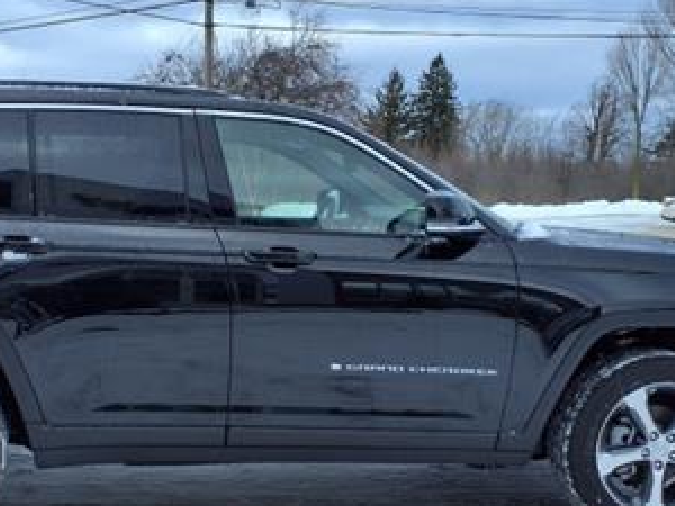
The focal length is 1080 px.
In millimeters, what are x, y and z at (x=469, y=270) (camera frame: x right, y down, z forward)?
(517, 74, 4345)

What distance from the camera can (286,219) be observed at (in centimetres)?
432

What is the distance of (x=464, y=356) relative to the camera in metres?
4.34

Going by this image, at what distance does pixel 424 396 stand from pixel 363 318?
41cm

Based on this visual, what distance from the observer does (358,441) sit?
4.29 metres

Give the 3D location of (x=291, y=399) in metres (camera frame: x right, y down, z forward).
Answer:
(-0.18, 0.58, 4.24)

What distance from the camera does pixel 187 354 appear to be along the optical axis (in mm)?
4164

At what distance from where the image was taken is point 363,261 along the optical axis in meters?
4.26

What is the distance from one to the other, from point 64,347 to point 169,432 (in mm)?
539

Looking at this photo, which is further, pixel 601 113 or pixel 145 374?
pixel 601 113

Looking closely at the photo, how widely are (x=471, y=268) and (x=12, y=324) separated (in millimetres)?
1821

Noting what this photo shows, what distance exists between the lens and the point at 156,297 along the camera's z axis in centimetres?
414

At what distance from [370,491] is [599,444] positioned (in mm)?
1178

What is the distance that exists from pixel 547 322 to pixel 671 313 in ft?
1.71

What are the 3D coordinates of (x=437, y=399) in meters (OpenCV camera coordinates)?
(0.40, 0.59, 4.34)

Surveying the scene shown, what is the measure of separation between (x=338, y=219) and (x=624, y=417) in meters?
1.41

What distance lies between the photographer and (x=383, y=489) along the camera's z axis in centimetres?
514

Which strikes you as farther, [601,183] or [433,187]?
[601,183]

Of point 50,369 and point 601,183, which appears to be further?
point 601,183

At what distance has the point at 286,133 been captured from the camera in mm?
4450

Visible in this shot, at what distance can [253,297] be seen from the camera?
418cm
